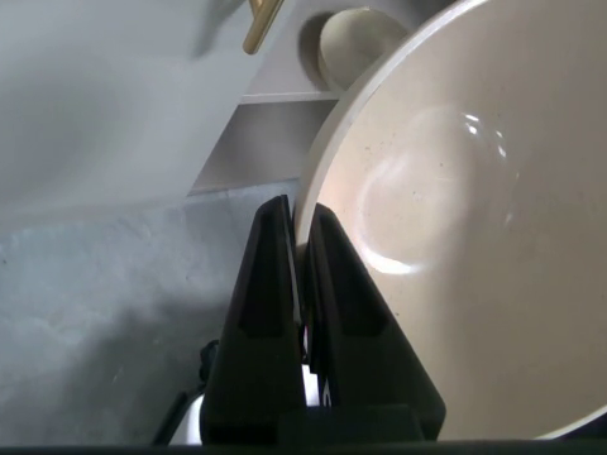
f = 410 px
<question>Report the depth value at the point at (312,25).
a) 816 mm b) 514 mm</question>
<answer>b</answer>
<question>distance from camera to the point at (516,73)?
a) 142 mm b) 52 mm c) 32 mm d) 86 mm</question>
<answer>a</answer>
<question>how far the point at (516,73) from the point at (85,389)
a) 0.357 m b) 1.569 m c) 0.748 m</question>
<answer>c</answer>
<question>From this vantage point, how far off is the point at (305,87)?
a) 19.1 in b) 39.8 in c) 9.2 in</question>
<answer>a</answer>
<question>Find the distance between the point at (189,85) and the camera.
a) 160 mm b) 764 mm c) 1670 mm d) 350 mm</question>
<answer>d</answer>
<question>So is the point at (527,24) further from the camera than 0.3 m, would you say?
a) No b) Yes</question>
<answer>a</answer>
